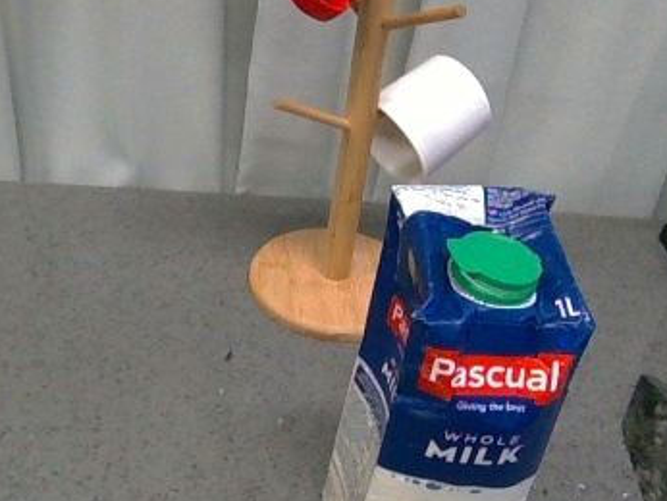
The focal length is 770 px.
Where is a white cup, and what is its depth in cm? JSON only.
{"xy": [434, 106], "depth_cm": 50.8}
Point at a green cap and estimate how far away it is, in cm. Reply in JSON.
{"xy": [494, 270], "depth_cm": 27.2}
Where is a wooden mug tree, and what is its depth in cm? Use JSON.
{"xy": [311, 276], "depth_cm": 58.5}
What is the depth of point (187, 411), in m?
0.480
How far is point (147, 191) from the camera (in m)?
0.702
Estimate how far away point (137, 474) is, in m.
0.436
